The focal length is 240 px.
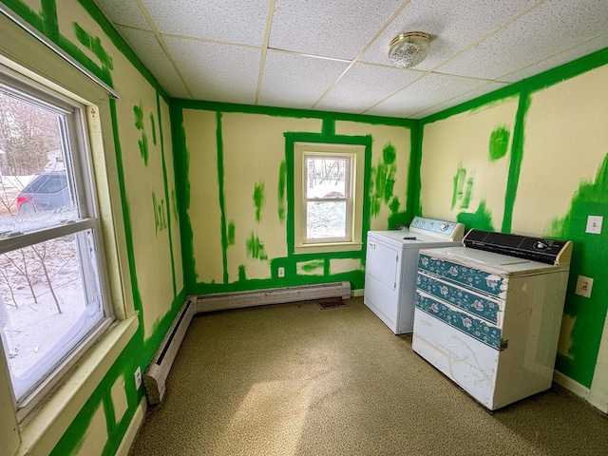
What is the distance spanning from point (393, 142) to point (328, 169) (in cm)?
91

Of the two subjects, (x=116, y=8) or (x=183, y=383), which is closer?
(x=116, y=8)

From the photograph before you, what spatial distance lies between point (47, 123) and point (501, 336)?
8.48 ft

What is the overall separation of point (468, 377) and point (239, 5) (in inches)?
104

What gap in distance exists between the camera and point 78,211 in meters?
1.17

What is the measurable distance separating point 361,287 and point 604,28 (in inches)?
113

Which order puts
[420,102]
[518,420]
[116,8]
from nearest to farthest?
1. [116,8]
2. [518,420]
3. [420,102]

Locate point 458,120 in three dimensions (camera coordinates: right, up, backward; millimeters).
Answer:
(1631, 1139, -2525)

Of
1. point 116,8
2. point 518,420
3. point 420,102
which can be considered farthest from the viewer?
point 420,102

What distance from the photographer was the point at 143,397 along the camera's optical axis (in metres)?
1.54

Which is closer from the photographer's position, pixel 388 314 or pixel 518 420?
pixel 518 420

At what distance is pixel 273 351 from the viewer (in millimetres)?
2158

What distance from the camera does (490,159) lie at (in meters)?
2.19

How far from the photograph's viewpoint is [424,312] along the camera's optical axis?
6.57 feet

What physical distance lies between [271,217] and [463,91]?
2.26 meters

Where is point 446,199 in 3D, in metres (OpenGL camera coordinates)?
(1.61, 0.32, -2.71)

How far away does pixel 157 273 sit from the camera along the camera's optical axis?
6.15 feet

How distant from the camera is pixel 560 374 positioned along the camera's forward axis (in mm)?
1758

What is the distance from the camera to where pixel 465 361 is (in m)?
1.68

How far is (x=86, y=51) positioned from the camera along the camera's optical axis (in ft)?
3.60

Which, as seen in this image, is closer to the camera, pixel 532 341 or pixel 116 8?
pixel 116 8

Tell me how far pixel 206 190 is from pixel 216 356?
65.7 inches

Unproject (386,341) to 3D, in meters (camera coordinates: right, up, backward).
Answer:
(0.79, -1.10, -2.31)
